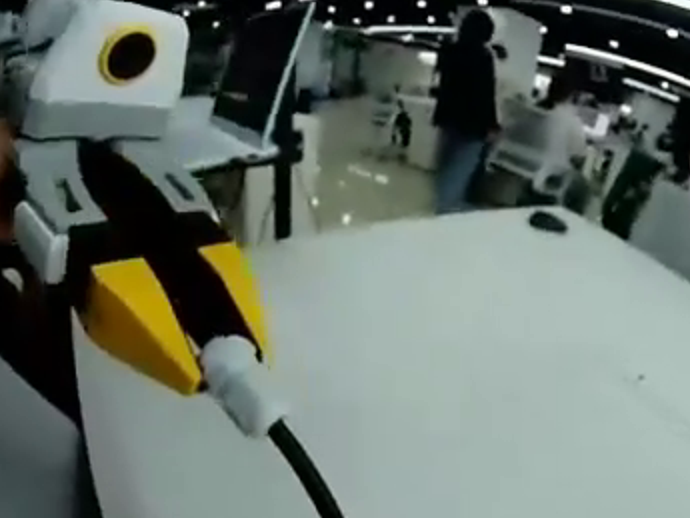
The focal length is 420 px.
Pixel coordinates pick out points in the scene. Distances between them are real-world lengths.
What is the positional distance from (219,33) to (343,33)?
171.4 centimetres

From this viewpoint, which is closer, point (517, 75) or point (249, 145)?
point (249, 145)

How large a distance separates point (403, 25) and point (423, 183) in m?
3.12

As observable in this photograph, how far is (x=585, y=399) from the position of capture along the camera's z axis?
0.41m

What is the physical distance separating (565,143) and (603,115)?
756 millimetres

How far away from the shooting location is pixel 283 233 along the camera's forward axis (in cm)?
83.1

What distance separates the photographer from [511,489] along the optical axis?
29.5cm

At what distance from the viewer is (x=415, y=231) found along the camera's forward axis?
0.79 metres

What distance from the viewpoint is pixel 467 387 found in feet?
1.34

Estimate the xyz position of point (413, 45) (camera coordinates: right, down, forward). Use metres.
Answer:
(0.894, -3.009, 5.279)

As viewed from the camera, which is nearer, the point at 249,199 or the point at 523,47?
the point at 249,199

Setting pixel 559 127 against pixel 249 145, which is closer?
pixel 249 145

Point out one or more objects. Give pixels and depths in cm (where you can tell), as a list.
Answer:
- cable [323,497]
- gland [237,383]: 11.5 cm

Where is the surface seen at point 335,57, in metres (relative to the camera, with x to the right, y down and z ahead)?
(-0.144, -2.894, 5.522)

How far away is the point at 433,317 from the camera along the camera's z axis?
524 mm

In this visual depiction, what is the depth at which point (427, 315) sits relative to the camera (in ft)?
1.73

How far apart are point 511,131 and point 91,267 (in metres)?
3.01

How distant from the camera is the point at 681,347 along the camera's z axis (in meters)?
0.54
